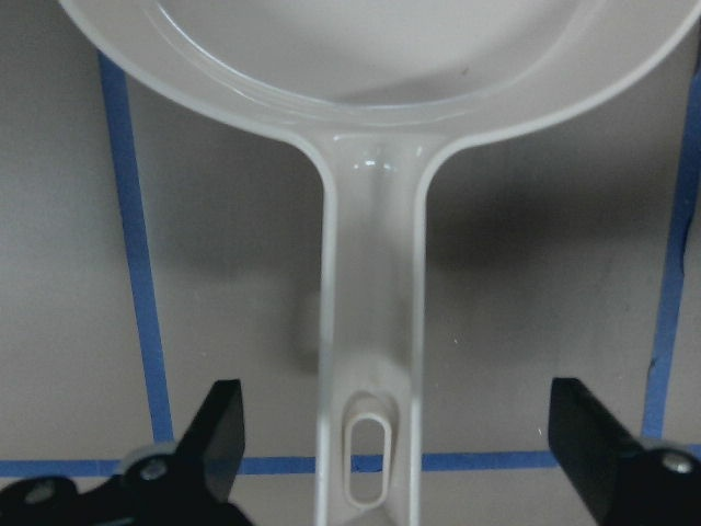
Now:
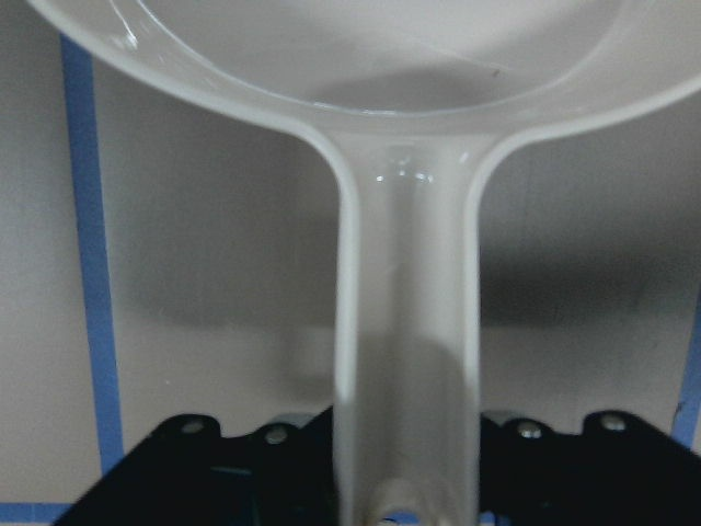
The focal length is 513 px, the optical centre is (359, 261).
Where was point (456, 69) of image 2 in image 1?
[440, 67]
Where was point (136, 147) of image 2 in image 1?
[165, 144]
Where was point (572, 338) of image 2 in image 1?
[552, 302]
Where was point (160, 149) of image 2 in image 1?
[186, 145]
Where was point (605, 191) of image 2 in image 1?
[577, 170]
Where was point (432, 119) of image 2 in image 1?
[419, 112]
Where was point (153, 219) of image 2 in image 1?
[182, 206]
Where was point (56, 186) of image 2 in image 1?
[99, 180]
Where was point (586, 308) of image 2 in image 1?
[564, 275]
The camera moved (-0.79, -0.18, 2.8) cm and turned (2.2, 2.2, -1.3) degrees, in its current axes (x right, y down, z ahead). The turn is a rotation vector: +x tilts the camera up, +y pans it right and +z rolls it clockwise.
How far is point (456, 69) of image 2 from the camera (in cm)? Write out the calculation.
In image 1: (440, 67)
Lens distortion: small
With the camera's turn undone = (440, 67) rotated by (-2.2, -2.2, 1.3) degrees = (423, 92)
Shift in x = 423 - 456 = -33 px
Pixels from centre = 423 - 359 = 64 px
Depth = (focal length * move right - pixels from centre * move ahead) / shift = (513 * (-0.79) - 64 * 2.8) / (-33) = (-405.27 - 179.2) / (-33) = -584.47 / (-33) = 17.7 cm
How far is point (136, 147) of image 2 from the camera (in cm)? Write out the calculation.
In image 1: (165, 144)
Lens distortion: small
With the camera's turn undone = (165, 144) rotated by (-2.2, -2.2, 1.3) degrees = (146, 158)
Shift in y = 158 - 147 = 11 px
Pixels from centre = 158 - 261 = -103 px
Depth = (focal length * move down - pixels from centre * move ahead) / shift = (513 * (-0.18) - (-103) * 2.8) / 11 = (-92.34 - (-288.4)) / 11 = 196.06 / 11 = 17.8 cm
